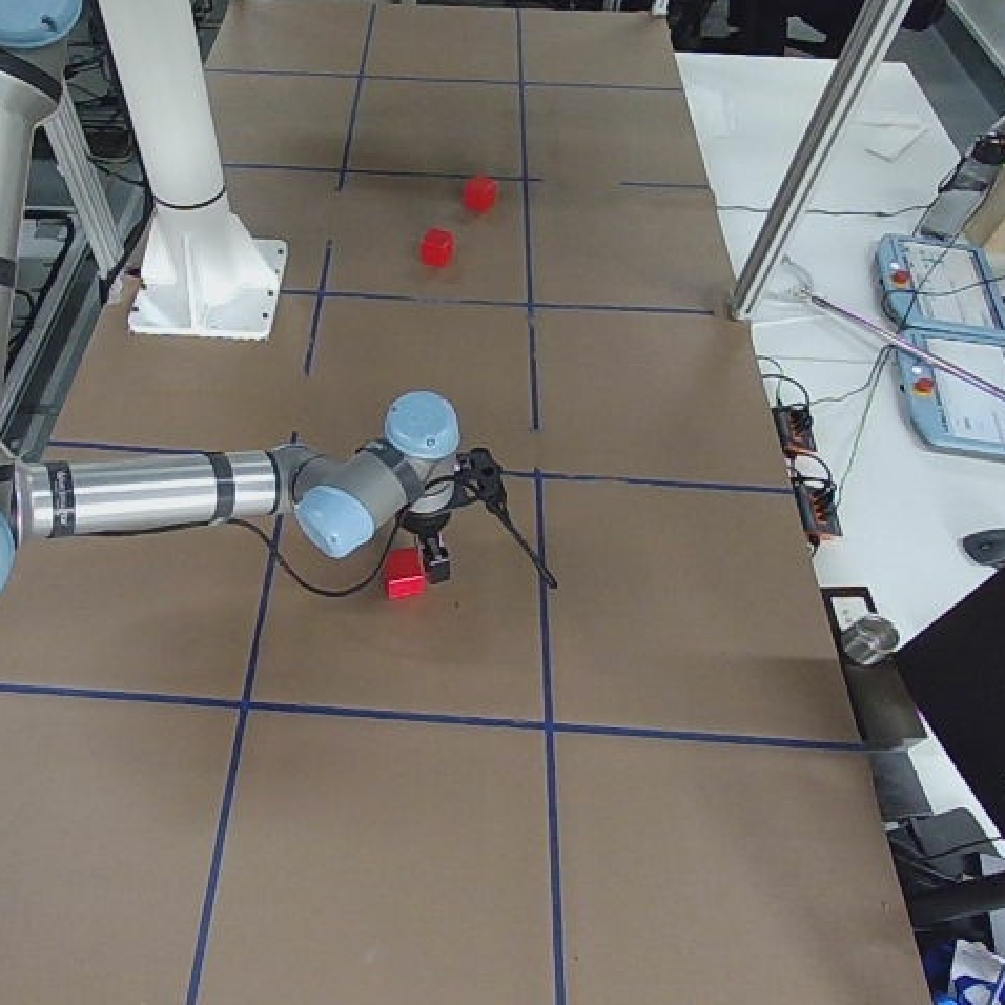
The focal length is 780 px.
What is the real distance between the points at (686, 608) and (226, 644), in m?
0.650
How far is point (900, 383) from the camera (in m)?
1.479
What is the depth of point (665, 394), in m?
1.341
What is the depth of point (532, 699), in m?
1.029
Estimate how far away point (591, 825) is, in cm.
93.8
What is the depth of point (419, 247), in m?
1.555
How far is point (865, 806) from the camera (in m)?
0.953
